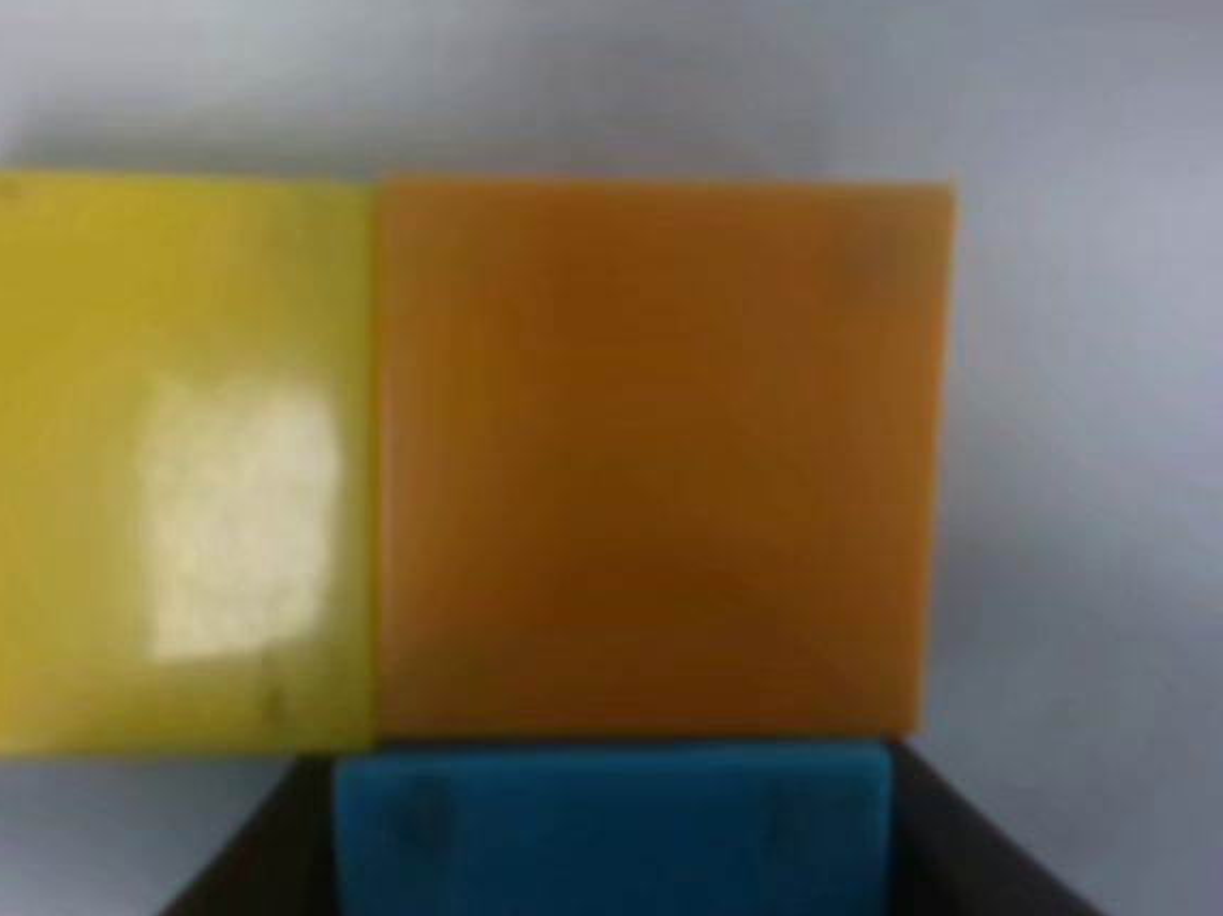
Measure the width of the orange cube near column 657, row 395 from the image. Report lengths in centimetres.
Probably around 4.0 centimetres.
Compute the depth of the orange cube near column 657, row 395 in camera coordinates. Report lengths in centimetres.
Roughly 9.2 centimetres.
